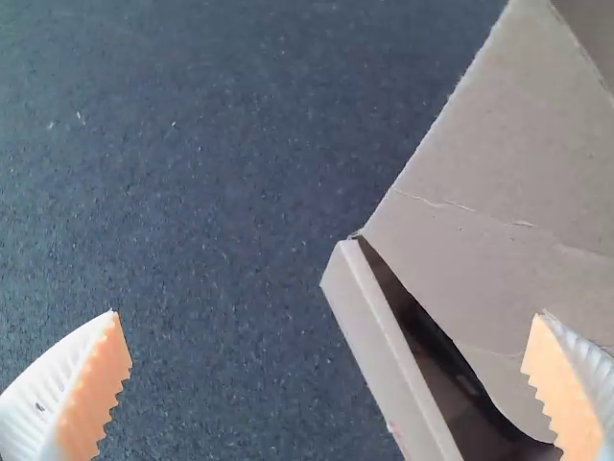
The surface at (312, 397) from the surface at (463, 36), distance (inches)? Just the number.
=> 9.2
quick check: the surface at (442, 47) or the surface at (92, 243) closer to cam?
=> surface at (92, 243)
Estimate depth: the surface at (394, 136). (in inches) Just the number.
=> 11.0
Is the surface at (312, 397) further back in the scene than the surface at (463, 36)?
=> nope
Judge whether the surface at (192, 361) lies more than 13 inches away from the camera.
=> nope
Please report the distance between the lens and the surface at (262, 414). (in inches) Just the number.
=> 9.3
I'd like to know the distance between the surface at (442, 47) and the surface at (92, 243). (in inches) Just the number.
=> 9.1
